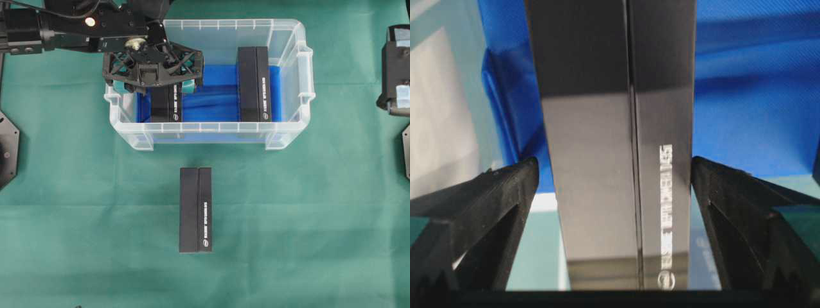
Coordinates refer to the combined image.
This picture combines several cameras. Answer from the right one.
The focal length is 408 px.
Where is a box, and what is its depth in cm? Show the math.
Location: (615, 142)
Opposite edges: (549, 144), (691, 144)
Span in the image = 691 - 549 = 142 px
Actual span ~ 5.1 cm
Distance from the camera = focal length * actual span / span in the image = 408 * 5.1 / 142 = 14.7 cm
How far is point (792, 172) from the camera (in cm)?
26.8
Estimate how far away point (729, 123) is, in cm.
24.6
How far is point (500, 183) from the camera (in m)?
0.127
